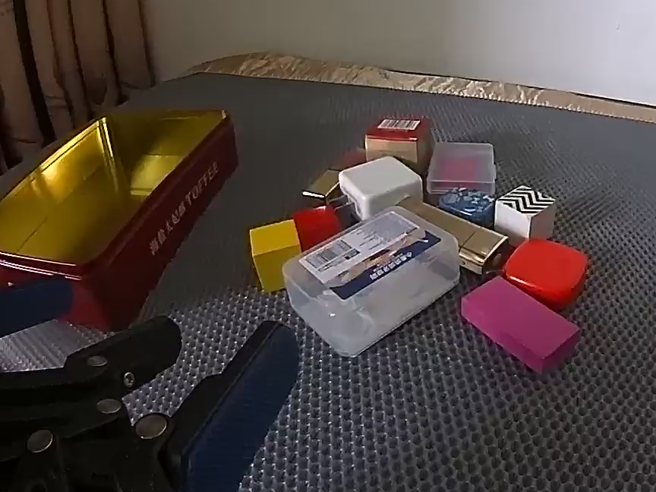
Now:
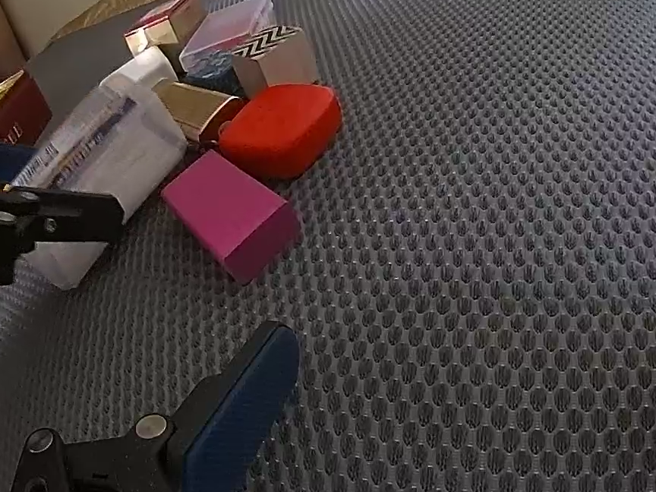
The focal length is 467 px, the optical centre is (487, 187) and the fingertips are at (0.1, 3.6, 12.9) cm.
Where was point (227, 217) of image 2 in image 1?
[539, 331]
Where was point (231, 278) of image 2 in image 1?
[530, 370]
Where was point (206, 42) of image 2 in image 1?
[451, 175]
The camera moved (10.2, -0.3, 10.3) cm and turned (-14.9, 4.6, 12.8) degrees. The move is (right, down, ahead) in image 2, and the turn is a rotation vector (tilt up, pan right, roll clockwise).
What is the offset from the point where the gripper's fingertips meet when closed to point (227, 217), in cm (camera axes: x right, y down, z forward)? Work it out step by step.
In image 1: (539, 331)
Lens distortion: too large to triangulate
Depth ~ 13.7 cm
Right of the camera ~ -8.6 cm
Down from the camera ~ 1.0 cm
Offset = (right, down, depth) - fingertips = (-8.6, 1.0, 13.7) - (0.1, 3.6, 12.9) = (-8.7, -2.6, 0.8) cm
Between the fingers? no
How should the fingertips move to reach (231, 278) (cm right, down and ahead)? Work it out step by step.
In image 1: (530, 370)
Lens distortion: too large to triangulate
Depth ~ 13.6 cm
Right of the camera ~ -8.5 cm
Down from the camera ~ 3.0 cm
Offset = (right, down, depth) - fingertips = (-8.5, 3.0, 13.6) - (0.1, 3.6, 12.9) = (-8.6, -0.6, 0.7) cm
Between the fingers? no
